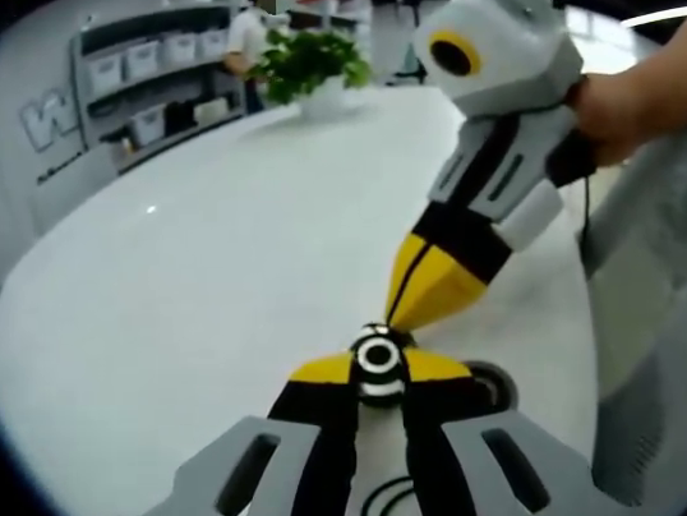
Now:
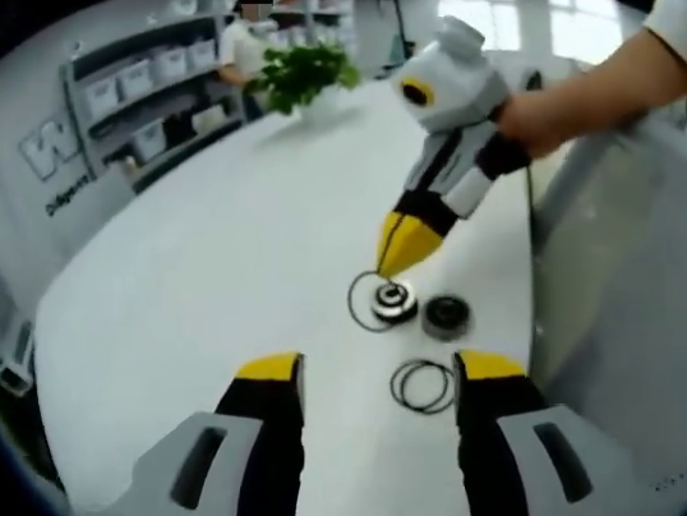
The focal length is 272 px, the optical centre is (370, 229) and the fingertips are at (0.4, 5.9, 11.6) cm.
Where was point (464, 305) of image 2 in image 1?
[505, 381]
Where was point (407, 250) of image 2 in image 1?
[433, 299]
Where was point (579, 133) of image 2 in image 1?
[660, 133]
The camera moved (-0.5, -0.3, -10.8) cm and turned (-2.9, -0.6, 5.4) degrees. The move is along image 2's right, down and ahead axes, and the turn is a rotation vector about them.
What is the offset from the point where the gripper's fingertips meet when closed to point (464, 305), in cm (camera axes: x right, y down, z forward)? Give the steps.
In image 1: (505, 381)
Lens distortion: too large to triangulate
Depth ~ 21.5 cm
Right of the camera ~ 7.9 cm
Down from the camera ~ 6.5 cm
Offset = (right, down, depth) - fingertips = (7.9, 6.5, 21.5) - (0.4, 5.9, 11.6) = (7.5, 0.6, 9.9) cm
Between the fingers? no
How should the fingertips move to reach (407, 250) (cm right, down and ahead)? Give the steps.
In image 1: (433, 299)
Lens distortion: small
Corrected for the turn = (433, 299) rotated by (2.9, 0.6, -5.4) degrees = (441, 278)
Disparity in x = 441 - 407 = 34 px
Pixels from centre = 441 - 370 = 71 px
Depth = (focal length * move right - pixels from centre * move ahead) / disparity = (272 * (-0.5) - 71 * (-10.8)) / 34 = (-136 - (-766.8)) / 34 = 630.8 / 34 = 18.6 cm
Right of the camera = (x - centre x) * depth / focal length = (407 - 370) * 18.6 / 272 = 2.5 cm
Down from the camera = (y - centre y) * depth / focal length = (250 - 229) * 18.6 / 272 = 1.4 cm
Offset = (right, down, depth) - fingertips = (2.5, 1.4, 18.6) - (0.4, 5.9, 11.6) = (2.1, -4.5, 7.0) cm
Between the fingers? no
